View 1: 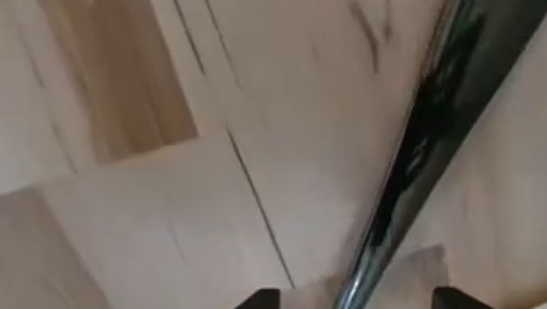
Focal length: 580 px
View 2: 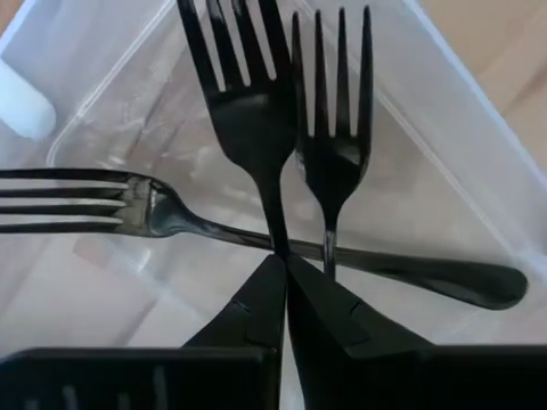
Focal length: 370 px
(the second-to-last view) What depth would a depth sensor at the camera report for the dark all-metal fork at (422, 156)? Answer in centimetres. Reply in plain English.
The dark all-metal fork at (422, 156) sits about 11.5 centimeters away.
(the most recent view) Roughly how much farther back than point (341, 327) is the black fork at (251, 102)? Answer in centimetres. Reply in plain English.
About 3.9 centimeters.
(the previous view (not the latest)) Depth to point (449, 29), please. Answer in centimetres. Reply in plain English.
Depth: 10.8 centimeters.
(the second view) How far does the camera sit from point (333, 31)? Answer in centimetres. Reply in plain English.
Roughly 11.6 centimeters.
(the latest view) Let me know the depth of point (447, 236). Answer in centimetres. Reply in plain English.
Close to 14.2 centimeters.
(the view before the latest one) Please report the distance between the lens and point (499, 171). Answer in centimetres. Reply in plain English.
Close to 11.9 centimeters.
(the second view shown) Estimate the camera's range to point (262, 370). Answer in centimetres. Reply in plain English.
The depth is 3.5 centimeters.
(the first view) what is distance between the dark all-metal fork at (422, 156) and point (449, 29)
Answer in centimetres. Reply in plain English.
Close to 2.5 centimeters.
